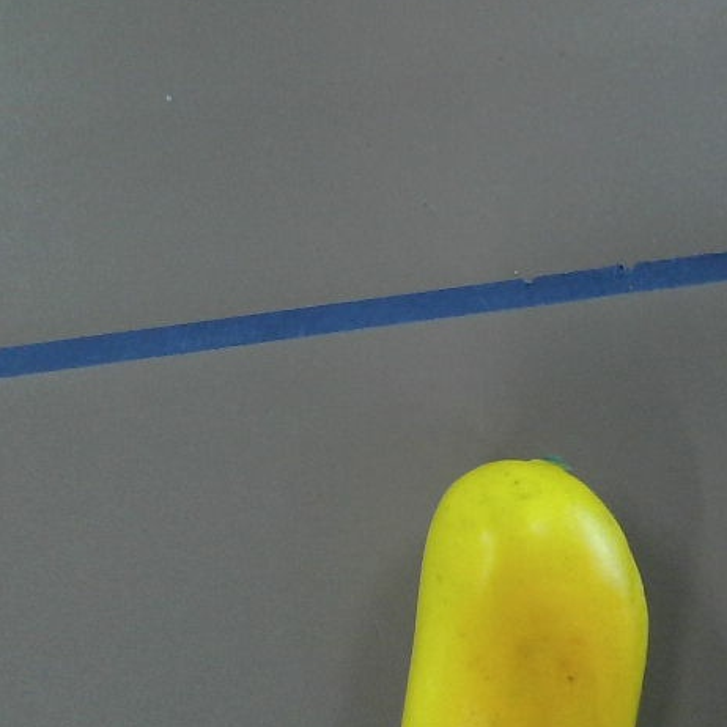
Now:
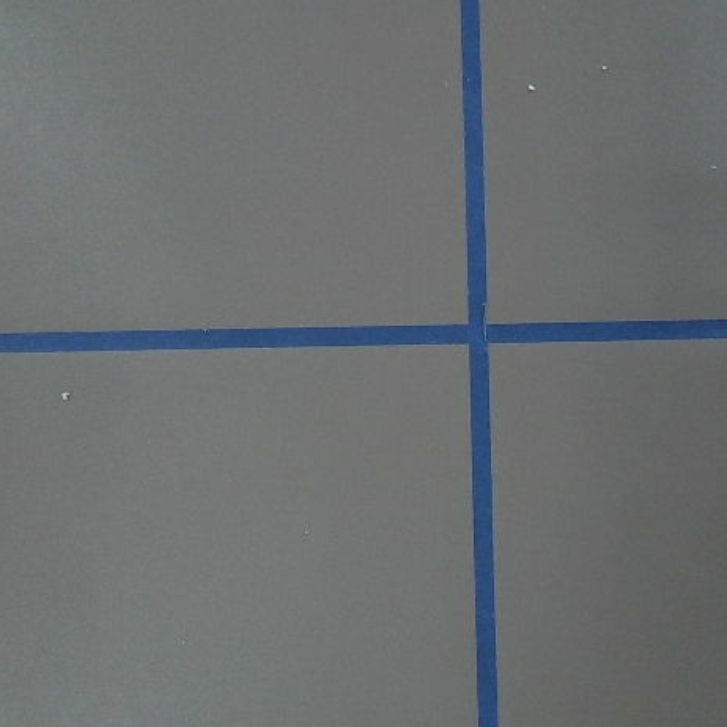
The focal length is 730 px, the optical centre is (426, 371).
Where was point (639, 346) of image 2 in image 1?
[82, 376]
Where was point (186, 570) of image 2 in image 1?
out of view
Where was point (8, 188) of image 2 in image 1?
out of view
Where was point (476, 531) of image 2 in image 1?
out of view
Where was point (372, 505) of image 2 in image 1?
out of view
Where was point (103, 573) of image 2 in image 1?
out of view
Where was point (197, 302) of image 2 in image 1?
out of view
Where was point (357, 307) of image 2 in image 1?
out of view
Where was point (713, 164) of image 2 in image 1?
[180, 92]
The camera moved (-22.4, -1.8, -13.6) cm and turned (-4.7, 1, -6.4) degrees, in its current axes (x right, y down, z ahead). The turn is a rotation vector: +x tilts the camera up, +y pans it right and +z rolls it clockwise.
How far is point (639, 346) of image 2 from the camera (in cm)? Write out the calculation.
In image 1: (82, 376)
Lens distortion: small
Without the rotation = (82, 376) rotated by (4.7, -1, 6.4) degrees = (70, 276)
Disparity in x = 70 − 639 = -569 px
Pixels from centre = 70 − 426 = -356 px
Depth = (focal length × move right − pixels from centre × move ahead) ÷ disparity = (730 × (-22.4) − (-356) × (-13.6)) ÷ (-569) = (-16352 − 4841.6) ÷ (-569) = -21193.6 ÷ (-569) = 37.2 cm
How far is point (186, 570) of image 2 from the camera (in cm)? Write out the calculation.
In image 1: out of view, so can't triangulate
Estimated depth ≈ 36.6 cm
